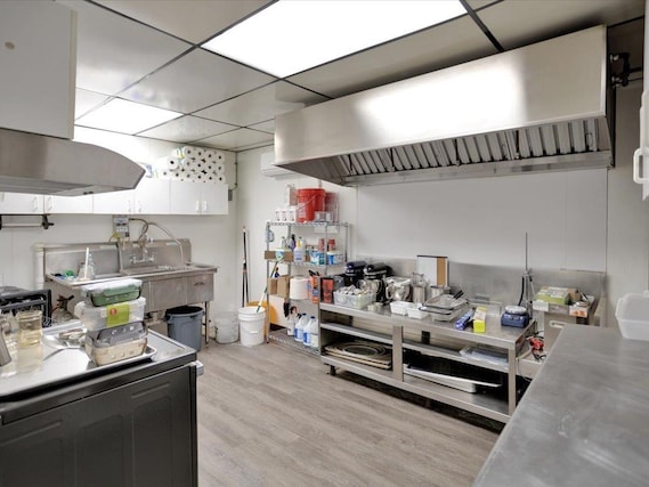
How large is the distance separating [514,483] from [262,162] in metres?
4.10

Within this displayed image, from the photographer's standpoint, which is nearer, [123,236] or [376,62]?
[376,62]

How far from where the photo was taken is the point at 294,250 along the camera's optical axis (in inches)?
160

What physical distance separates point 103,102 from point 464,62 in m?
2.79

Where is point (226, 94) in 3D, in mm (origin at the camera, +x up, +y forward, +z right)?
(1148, 2805, -754)

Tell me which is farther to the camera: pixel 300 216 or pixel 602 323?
pixel 300 216

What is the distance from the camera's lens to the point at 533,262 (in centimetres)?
276

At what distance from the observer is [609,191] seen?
2.46 meters

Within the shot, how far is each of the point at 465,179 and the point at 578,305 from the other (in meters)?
1.27

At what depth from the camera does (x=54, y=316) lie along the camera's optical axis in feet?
11.5

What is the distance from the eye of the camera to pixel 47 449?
1.23 meters

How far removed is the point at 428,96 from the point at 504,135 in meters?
0.63

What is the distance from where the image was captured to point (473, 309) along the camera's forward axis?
2890 millimetres

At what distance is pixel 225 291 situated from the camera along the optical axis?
17.0 feet

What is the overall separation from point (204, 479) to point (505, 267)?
8.32 feet

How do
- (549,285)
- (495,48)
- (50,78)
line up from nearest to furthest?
(50,78), (495,48), (549,285)

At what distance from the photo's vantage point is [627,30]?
194 centimetres

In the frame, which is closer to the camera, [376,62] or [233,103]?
[376,62]

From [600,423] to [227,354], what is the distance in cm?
362

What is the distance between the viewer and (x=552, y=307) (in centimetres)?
229

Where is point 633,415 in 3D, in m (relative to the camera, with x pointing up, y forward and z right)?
(-0.50, 1.08, 0.91)

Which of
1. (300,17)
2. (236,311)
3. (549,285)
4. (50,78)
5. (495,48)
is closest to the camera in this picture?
(50,78)

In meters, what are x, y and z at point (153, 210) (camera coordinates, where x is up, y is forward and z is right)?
(0.37, 4.13, -1.94)
